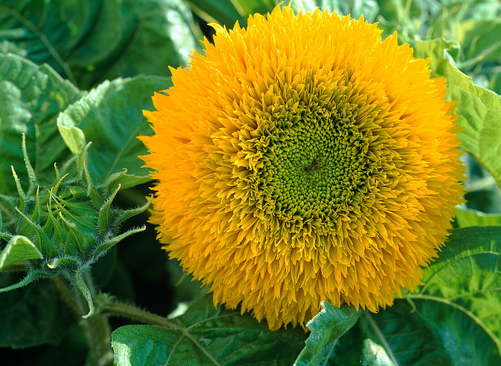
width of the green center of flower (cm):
6.1
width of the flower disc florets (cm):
13.8
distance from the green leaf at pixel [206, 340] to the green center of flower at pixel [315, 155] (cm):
10.7
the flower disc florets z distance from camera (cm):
29.8
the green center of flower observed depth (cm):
29.9
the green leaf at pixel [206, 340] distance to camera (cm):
32.8
